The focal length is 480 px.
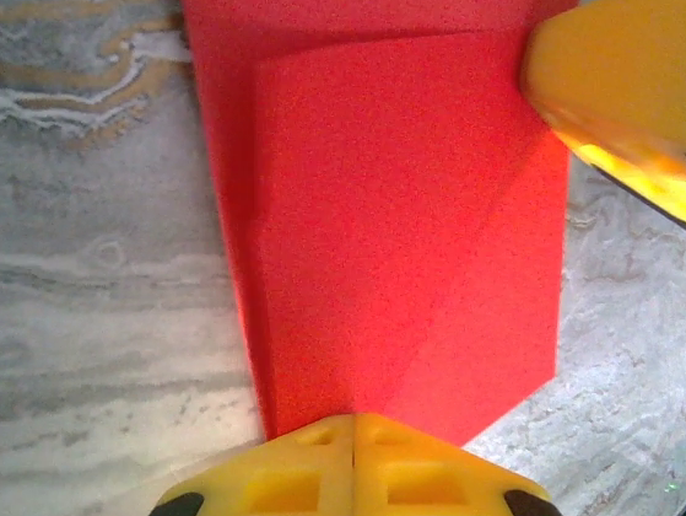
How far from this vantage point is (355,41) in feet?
0.252

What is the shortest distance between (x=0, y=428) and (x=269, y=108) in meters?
0.055

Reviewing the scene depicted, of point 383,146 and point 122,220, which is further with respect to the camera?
point 383,146

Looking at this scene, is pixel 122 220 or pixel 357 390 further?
pixel 357 390

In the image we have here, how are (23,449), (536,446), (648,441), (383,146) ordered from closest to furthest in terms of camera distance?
(23,449) → (383,146) → (536,446) → (648,441)

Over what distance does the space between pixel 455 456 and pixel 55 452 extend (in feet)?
0.185

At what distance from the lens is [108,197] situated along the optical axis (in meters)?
0.061

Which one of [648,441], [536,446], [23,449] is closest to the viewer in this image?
[23,449]

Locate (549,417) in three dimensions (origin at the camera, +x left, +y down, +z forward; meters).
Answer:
(-0.067, 0.052, 0.155)

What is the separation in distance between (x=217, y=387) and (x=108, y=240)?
1.16 inches

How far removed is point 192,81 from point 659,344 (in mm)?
220

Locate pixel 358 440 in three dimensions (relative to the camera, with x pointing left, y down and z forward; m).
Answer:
(-0.003, 0.029, 0.078)

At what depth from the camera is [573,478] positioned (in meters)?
0.182

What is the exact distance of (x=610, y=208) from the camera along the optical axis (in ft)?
0.484

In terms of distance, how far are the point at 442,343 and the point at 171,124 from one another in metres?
0.073

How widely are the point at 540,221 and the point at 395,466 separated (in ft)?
0.256

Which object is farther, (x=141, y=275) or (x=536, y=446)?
(x=536, y=446)

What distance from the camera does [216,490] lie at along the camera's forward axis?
64 millimetres

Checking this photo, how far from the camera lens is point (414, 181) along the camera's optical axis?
0.091 m

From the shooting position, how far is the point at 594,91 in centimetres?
9.1

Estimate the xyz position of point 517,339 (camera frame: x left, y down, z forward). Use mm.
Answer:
(-47, 22, 128)

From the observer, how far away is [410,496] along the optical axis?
0.237ft

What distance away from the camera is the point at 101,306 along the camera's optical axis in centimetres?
6.4
